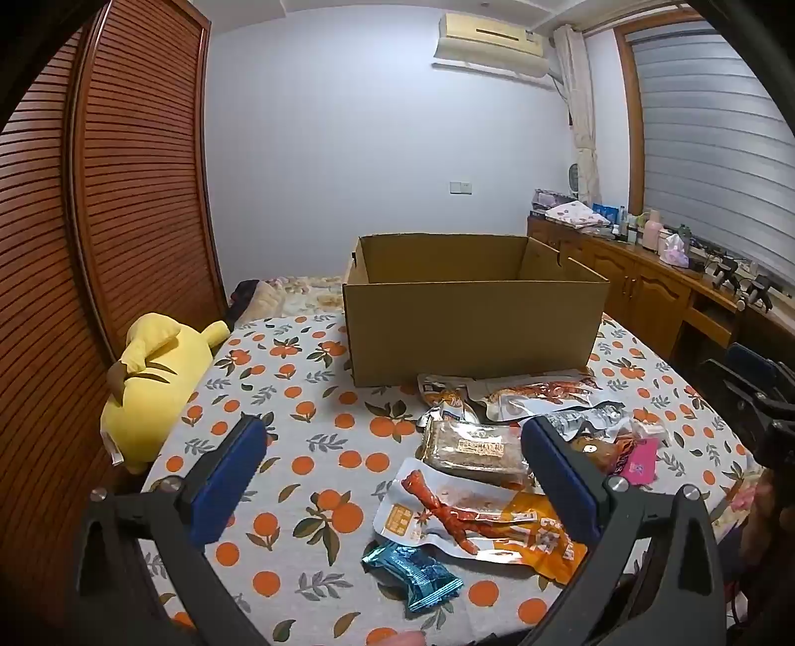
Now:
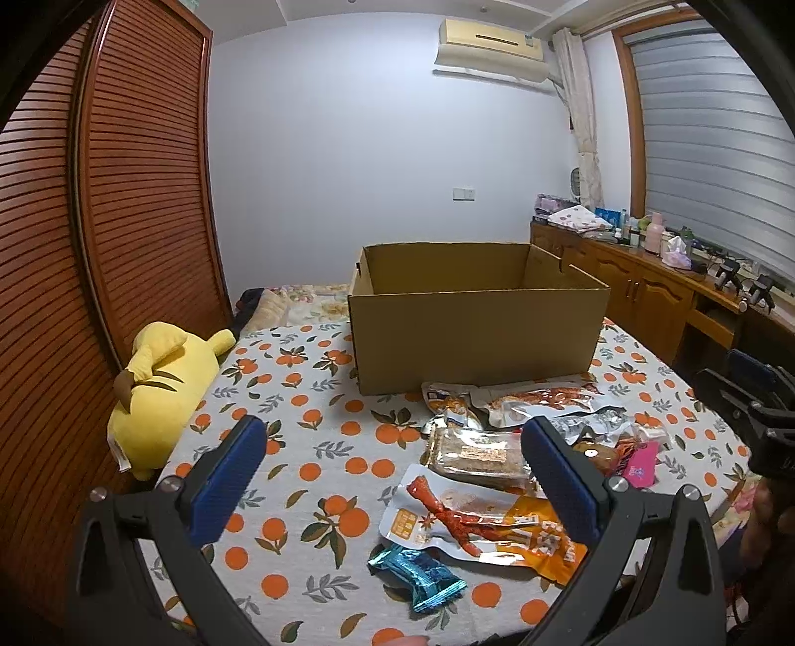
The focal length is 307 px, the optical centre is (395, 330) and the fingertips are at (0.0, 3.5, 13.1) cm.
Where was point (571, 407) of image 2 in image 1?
[569, 401]
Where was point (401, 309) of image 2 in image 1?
[394, 296]
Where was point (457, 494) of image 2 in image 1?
[453, 489]
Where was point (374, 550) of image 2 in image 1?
[368, 547]
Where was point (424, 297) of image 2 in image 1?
[420, 287]
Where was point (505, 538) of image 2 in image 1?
[503, 536]
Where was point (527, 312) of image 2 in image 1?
[523, 302]
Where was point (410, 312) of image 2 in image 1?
[404, 300]
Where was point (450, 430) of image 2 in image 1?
[446, 423]
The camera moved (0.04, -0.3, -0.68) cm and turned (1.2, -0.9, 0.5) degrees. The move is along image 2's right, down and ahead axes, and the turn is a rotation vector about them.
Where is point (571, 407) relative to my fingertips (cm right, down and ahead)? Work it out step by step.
Match in image 1: (569, 401)
Lens distortion: too large to triangulate
Estimated depth ≈ 27.7 cm
Right of the camera ≈ 18.5 cm
Down from the camera ≈ 8.1 cm
From the fingertips = (right, down, depth) − fingertips = (18.5, 8.1, 27.7) − (0.0, 3.5, 13.1) = (18.5, 4.6, 14.6) cm
Between the fingers? no
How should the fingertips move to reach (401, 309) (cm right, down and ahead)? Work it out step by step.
Match in image 1: (394, 296)
Lens distortion: small
Corrected for the turn = (394, 296) rotated by (-1.2, 0.9, -0.5) degrees = (399, 302)
Parallax in y = 302 − 309 = -7 px, too small to triangulate
Estimated depth ≈ 29.5 cm
Right of the camera = (x − centre x) × depth / focal length = (401 − 395) × 29.5 / 307 = 0.6 cm
Down from the camera = (y − centre y) × depth / focal length = (309 − 330) × 29.5 / 307 = -2.0 cm
From the fingertips = (right, down, depth) − fingertips = (0.6, -2.0, 29.5) − (0.0, 3.5, 13.1) = (0.6, -5.5, 16.4) cm
Between the fingers? no
